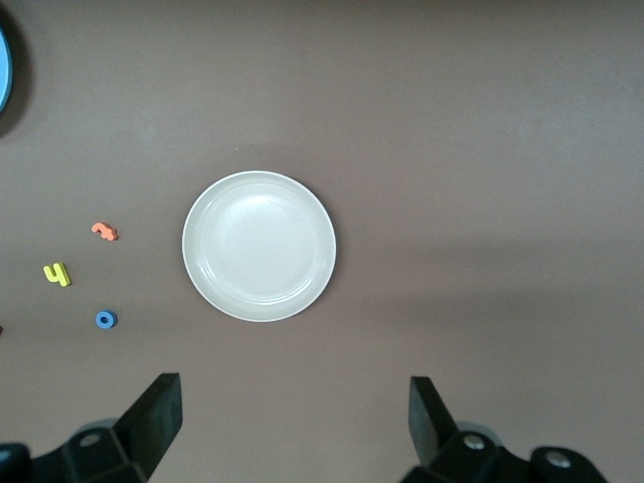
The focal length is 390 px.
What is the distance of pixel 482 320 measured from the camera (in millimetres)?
543

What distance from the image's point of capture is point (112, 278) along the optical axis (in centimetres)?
53.8

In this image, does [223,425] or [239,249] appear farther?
[223,425]

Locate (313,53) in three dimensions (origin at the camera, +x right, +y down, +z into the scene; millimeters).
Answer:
(-14, -237, 485)

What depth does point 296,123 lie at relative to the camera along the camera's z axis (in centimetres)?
50.0

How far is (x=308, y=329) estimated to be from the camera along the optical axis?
547 millimetres

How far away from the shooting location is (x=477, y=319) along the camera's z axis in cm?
54.2

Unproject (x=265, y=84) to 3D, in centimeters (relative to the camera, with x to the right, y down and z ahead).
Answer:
(-7.5, -20.2, 49.2)

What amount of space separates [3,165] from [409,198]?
540 mm

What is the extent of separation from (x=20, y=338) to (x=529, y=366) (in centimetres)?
73.3

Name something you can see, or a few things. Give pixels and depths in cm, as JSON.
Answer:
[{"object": "beige plate", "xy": [259, 247], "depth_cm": 52.4}]

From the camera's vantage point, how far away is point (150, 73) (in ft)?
1.611

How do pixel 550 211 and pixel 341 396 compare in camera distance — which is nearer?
pixel 550 211

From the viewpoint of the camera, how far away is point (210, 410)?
0.572m

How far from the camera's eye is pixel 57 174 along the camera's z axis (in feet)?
1.686

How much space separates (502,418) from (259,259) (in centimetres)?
42.4

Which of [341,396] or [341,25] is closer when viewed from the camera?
[341,25]

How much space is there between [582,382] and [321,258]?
1.376 feet
